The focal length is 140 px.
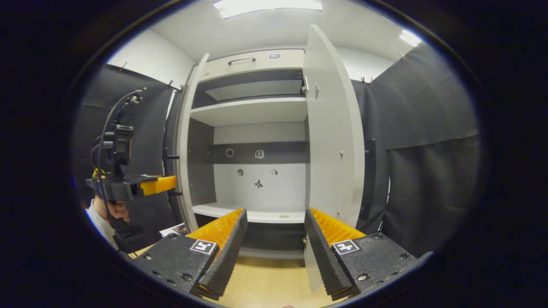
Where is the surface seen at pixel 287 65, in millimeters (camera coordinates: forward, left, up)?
(396, -48, 386)

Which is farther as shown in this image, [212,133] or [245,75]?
[212,133]

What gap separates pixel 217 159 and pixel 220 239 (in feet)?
2.34

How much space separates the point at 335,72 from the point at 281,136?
548mm

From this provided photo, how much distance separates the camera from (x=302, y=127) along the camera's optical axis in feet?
2.20

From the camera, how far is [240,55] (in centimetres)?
42.4

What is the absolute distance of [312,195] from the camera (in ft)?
1.17

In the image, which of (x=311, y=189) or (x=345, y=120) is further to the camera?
(x=311, y=189)

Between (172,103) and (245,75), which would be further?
(172,103)

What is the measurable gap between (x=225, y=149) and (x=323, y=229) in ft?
2.35

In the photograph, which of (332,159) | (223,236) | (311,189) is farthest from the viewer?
(311,189)

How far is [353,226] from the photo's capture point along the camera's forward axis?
12.6 centimetres

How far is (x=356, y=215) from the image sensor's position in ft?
0.41

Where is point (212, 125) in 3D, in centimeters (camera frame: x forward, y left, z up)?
(68.2, 34.3, 20.0)

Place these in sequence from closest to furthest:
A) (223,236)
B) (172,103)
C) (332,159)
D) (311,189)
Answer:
(223,236)
(332,159)
(311,189)
(172,103)

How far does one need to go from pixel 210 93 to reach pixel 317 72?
0.56 m

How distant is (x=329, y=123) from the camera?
0.676ft

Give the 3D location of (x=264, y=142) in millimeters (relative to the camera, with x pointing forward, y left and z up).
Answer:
(703, 54, 89)

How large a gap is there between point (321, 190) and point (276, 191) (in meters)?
0.45

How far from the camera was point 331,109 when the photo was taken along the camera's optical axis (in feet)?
0.62

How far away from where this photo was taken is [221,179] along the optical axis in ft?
2.39

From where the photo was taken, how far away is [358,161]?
12.7cm

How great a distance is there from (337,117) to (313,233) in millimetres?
166
